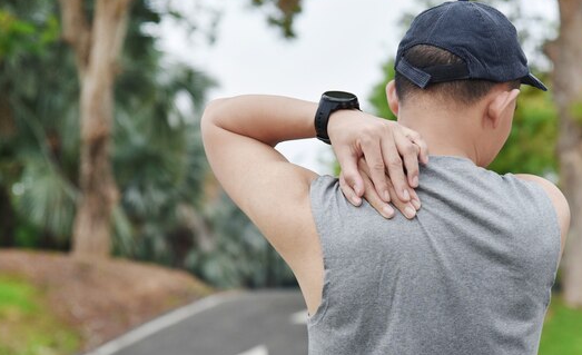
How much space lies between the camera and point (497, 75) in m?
1.19

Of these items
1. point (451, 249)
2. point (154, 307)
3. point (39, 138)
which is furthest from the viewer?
point (39, 138)

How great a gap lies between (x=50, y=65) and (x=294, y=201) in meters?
15.4

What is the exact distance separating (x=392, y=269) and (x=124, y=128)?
17.5 meters

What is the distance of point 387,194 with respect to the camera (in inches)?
44.4

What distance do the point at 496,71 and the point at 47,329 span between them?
9190 mm

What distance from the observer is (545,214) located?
118 centimetres

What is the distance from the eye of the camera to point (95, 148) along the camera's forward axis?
1250cm

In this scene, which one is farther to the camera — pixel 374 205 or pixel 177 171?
pixel 177 171

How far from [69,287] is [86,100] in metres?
3.33

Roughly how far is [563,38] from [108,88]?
7.96 metres

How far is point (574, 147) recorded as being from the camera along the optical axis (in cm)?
1197

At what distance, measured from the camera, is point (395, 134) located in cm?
117

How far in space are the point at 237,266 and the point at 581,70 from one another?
833 inches

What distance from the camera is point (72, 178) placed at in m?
17.1

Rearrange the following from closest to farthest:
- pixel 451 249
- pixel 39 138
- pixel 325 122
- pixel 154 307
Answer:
pixel 451 249 → pixel 325 122 → pixel 154 307 → pixel 39 138

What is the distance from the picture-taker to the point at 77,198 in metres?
14.9

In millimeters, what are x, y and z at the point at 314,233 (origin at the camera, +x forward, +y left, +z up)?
(1155, -39, -92)

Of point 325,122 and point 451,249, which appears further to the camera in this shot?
point 325,122

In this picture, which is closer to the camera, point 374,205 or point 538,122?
point 374,205

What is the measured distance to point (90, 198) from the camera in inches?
500

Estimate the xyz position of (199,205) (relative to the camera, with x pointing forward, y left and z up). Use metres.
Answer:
(22.59, 2.96, -0.90)

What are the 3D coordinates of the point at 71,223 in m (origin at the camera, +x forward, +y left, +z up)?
(15.42, 4.83, -1.01)
